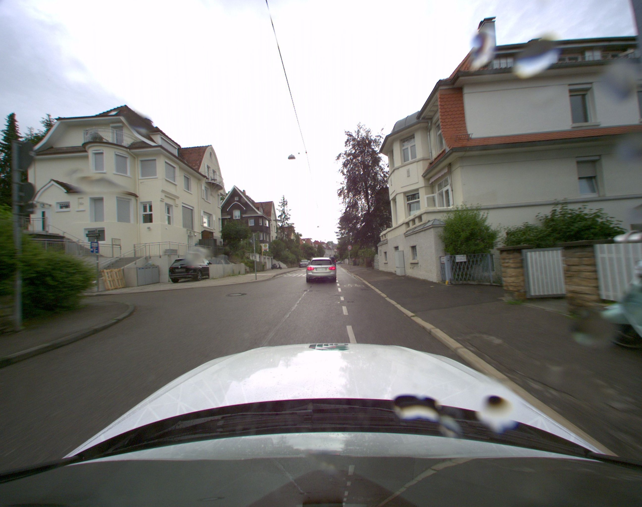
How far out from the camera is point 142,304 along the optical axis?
308 inches

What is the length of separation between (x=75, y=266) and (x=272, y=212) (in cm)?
5521

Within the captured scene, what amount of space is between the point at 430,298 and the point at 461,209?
4.81 metres

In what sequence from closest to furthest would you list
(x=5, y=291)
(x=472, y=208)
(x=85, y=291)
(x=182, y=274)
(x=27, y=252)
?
(x=5, y=291)
(x=27, y=252)
(x=85, y=291)
(x=472, y=208)
(x=182, y=274)

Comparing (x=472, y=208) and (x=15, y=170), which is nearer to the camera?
(x=15, y=170)

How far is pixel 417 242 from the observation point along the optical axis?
37.4 ft

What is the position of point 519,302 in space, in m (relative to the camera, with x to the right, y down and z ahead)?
(4.43, 1.14, 5.49)

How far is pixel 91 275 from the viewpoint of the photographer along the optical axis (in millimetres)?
7426

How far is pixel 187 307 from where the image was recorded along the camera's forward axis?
7.07 metres

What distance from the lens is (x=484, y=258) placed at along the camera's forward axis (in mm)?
8978

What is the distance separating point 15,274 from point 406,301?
8903 millimetres

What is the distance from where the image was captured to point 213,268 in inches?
705

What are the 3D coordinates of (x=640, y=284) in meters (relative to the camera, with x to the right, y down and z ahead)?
(3.57, 0.36, 2.73)

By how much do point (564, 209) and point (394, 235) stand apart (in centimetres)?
780

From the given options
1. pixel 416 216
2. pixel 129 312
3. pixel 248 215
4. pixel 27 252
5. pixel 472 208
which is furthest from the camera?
pixel 248 215

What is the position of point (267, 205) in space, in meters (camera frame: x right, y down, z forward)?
(-14.31, -11.35, 59.41)

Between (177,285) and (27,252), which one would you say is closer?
(27,252)

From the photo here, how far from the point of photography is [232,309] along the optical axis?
666 centimetres

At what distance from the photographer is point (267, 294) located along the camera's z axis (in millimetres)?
9258

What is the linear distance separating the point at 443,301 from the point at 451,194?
7.06 meters

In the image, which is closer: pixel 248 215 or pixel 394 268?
pixel 394 268

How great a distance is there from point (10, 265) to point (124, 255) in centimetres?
1694

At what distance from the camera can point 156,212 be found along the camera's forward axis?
19889 mm
